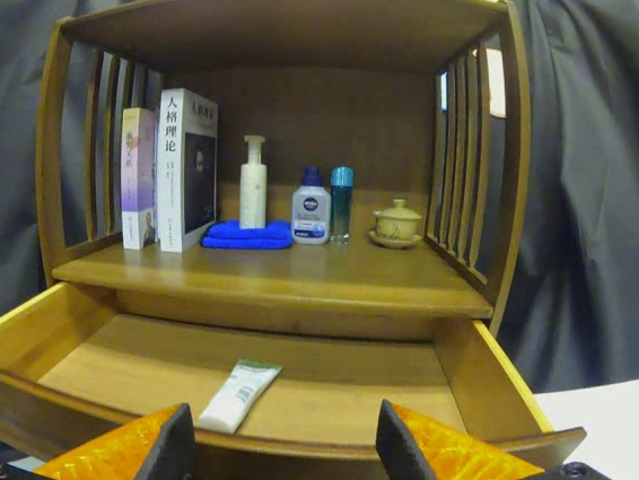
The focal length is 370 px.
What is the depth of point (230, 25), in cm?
40.0
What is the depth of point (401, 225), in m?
0.568
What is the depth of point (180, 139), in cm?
46.7
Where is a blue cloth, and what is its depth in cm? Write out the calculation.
Position in the image: (226, 236)
Endpoints: (206, 234), (291, 234)
Size in pixels = 291 − 206 = 85 px
Real size ≈ 12.9 cm
Distance from the camera = focal length × real size / size in pixels = 370 × 12.9 / 85 = 56.2 cm
